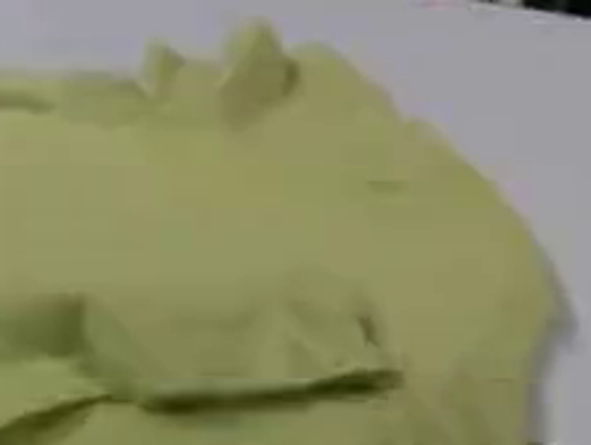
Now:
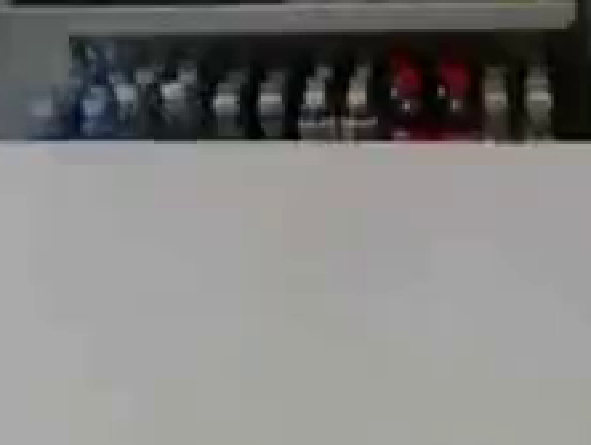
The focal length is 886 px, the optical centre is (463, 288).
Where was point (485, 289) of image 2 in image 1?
[444, 112]
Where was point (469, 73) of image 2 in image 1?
out of view
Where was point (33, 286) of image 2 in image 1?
[6, 41]
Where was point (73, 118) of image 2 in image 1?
out of view
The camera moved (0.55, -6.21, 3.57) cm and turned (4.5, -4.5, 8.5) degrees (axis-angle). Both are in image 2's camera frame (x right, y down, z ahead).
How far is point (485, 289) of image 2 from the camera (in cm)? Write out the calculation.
Match in image 1: (444, 112)
Lens distortion: small
Without the rotation = (444, 112) rotated by (-4.5, 4.5, -8.5) degrees = (493, 183)
Disparity in y = 183 − 289 = -106 px
Pixels from centre = 183 − 288 = -105 px
Depth = (focal length × move down − pixels from centre × move ahead) ÷ disparity = (886 × (-6.21) − (-105) × 3.57) ÷ (-106) = (-5502.06 − (-374.85)) ÷ (-106) = -5127.21 ÷ (-106) = 48.4 cm
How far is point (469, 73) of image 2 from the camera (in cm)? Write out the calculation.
Match in image 1: out of view, so can't triangulate
Depth ≈ 143.0 cm
